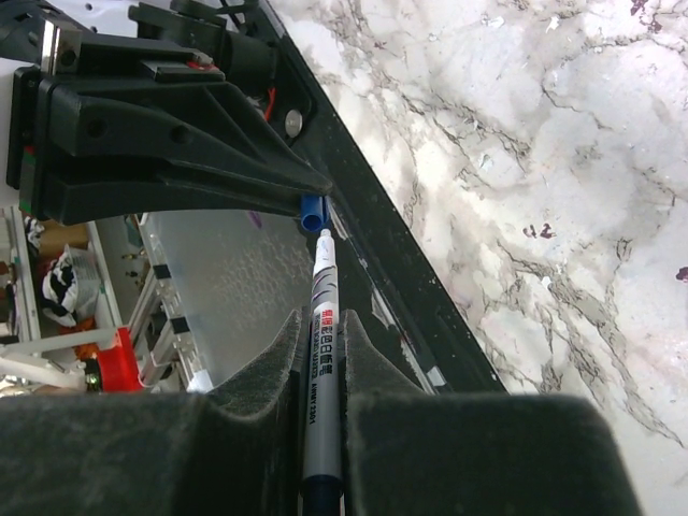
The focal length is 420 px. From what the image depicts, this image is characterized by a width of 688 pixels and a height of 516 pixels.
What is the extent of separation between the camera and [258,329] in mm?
570

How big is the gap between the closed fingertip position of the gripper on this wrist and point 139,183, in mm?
102

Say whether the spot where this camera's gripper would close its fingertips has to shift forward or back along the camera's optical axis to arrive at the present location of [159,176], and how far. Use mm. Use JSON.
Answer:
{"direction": "forward", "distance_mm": 36}

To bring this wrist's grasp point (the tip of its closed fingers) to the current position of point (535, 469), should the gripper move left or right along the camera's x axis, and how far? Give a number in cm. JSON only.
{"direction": "right", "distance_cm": 2.0}

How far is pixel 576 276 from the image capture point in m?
0.27

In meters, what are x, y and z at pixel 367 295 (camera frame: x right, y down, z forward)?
(0.019, 0.033, 0.408)

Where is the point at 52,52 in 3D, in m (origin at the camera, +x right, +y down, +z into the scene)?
(-0.101, -0.071, 0.142)

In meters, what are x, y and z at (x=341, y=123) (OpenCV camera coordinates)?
(-0.006, -0.137, 0.416)

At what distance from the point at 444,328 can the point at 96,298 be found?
2014 mm

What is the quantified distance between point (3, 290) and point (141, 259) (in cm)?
59.0

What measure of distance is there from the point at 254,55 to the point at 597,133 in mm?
350

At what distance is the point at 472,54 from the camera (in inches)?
12.11

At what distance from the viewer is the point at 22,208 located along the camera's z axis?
6.57 inches

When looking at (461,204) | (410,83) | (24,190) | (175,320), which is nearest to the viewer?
(24,190)

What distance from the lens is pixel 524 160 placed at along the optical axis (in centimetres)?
28.7

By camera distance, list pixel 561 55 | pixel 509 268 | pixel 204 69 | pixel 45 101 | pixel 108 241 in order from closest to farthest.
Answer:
pixel 45 101 < pixel 204 69 < pixel 561 55 < pixel 509 268 < pixel 108 241

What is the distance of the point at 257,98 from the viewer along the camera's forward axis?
489 mm

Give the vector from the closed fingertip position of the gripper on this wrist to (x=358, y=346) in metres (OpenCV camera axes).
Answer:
(0.009, 0.002, -0.044)

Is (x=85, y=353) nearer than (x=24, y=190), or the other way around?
(x=24, y=190)

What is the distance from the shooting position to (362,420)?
0.03 metres

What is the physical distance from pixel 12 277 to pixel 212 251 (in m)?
1.69

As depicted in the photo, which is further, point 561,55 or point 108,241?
point 108,241

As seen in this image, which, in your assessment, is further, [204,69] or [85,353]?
[85,353]

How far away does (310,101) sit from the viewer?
43.8cm

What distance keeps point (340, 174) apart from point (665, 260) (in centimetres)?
28.1

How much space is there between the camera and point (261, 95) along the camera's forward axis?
0.48m

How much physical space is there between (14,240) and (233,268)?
178.6 centimetres
